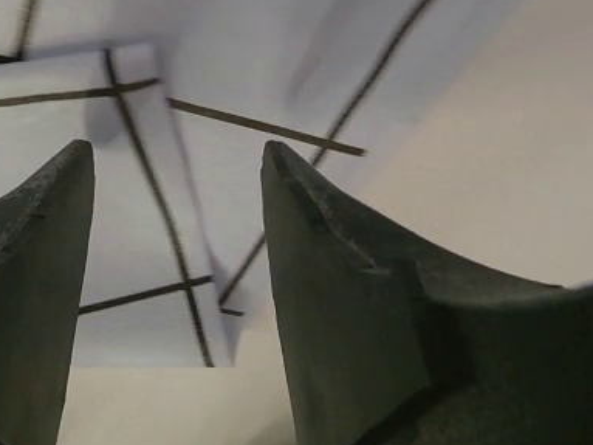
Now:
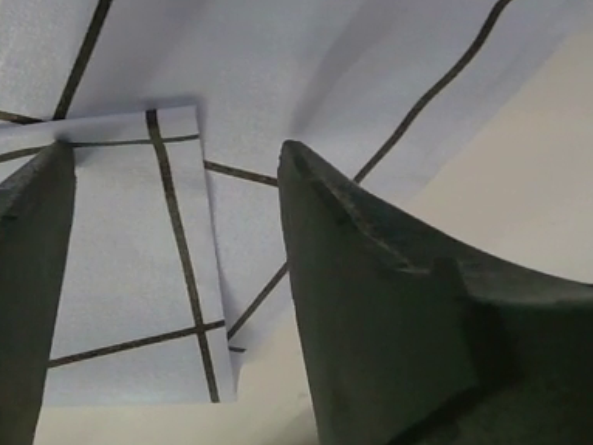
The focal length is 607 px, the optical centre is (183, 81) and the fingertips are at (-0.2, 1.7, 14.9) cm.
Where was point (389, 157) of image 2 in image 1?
[372, 95]
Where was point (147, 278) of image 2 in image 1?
[127, 230]
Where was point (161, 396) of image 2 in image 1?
[152, 357]
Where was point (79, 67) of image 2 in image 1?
out of view
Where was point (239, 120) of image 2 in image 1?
[204, 54]
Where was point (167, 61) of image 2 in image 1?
out of view
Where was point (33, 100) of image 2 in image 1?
out of view
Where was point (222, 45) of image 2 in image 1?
out of view
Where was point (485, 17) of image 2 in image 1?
out of view
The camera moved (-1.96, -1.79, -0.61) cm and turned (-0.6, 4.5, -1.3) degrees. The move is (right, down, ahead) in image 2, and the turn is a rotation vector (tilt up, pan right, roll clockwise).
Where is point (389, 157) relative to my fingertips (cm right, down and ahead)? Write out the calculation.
In image 1: (372, 95)
Lens distortion: small
Without the rotation = (372, 95) rotated by (0.6, -4.5, 1.3) degrees = (321, 92)
Disparity in x = 321 - 389 = -68 px
Pixels from centre = 321 - 183 = 138 px
Depth = (focal length * move right - pixels from centre * move ahead) / disparity = (607 * (-1.96) - 138 * (-0.61)) / (-68) = (-1189.72 - (-84.18)) / (-68) = -1105.54 / (-68) = 16.3 cm
Right of the camera = (x - centre x) * depth / focal length = (389 - 183) * 16.3 / 607 = 5.5 cm
Down from the camera = (y - centre y) * depth / focal length = (157 - 81) * 16.3 / 607 = 2.0 cm
Offset = (right, down, depth) - fingertips = (5.5, 2.0, 16.3) - (-0.2, 1.7, 14.9) = (5.7, 0.3, 1.4) cm
Between the fingers? no
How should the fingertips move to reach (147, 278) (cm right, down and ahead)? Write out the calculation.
In image 1: (127, 230)
Lens distortion: small
Without the rotation = (127, 230) rotated by (0.6, -4.5, 1.3) degrees = (75, 223)
Disparity in x = 75 - 147 = -72 px
Pixels from centre = 75 - 183 = -108 px
Depth = (focal length * move right - pixels from centre * move ahead) / disparity = (607 * (-1.96) - (-108) * (-0.61)) / (-72) = (-1189.72 - 65.88) / (-72) = -1255.6 / (-72) = 17.4 cm
Right of the camera = (x - centre x) * depth / focal length = (147 - 183) * 17.4 / 607 = -1.0 cm
Down from the camera = (y - centre y) * depth / focal length = (278 - 81) * 17.4 / 607 = 5.6 cm
Offset = (right, down, depth) - fingertips = (-1.0, 5.6, 17.4) - (-0.2, 1.7, 14.9) = (-0.8, 3.9, 2.5) cm
Between the fingers? no
